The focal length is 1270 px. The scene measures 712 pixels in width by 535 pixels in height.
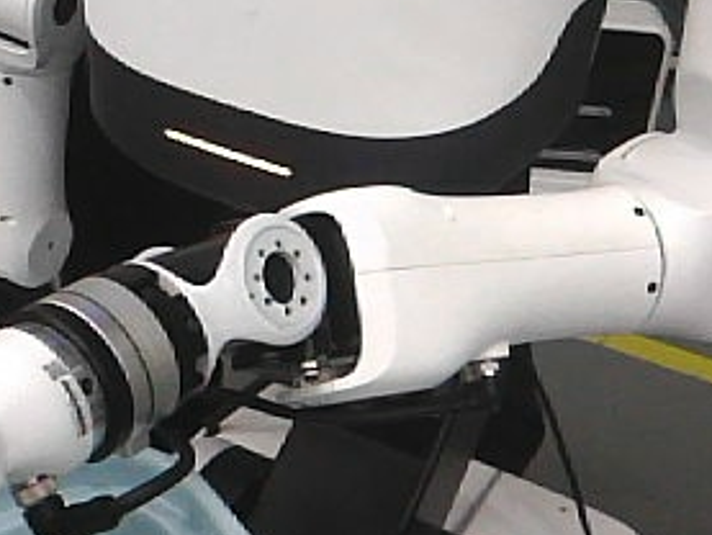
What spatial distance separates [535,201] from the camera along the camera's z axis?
22.50 inches

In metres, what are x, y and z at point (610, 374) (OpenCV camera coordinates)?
(0.382, 0.161, 1.885)

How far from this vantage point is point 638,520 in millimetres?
1624

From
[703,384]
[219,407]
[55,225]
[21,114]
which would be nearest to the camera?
[219,407]

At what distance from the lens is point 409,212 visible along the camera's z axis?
1.742 feet

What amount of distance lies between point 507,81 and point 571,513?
660 mm

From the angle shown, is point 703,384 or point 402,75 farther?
point 703,384

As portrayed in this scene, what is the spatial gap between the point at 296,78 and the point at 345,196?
0.374 ft

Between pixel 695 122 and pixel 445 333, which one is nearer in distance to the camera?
pixel 445 333

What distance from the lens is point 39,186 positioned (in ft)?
2.928

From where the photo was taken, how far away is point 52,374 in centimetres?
42.5

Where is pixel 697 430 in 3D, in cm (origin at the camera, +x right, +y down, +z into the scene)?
(48.7, 23.3, 178.4)

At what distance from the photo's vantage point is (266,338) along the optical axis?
48.3 cm

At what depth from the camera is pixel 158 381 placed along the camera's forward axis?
45.4 cm

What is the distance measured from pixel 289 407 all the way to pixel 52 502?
122 mm

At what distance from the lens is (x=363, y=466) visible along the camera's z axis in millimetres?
998

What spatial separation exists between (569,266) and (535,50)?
12.6 centimetres

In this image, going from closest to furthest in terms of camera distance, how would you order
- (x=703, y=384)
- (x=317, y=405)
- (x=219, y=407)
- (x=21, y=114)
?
(x=219, y=407) < (x=317, y=405) < (x=21, y=114) < (x=703, y=384)

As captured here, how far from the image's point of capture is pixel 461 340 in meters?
0.533

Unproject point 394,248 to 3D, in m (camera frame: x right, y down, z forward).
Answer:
(0.016, -0.008, 0.518)

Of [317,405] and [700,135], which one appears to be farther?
[700,135]

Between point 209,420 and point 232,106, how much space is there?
207 mm

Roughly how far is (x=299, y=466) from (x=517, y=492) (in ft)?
0.898
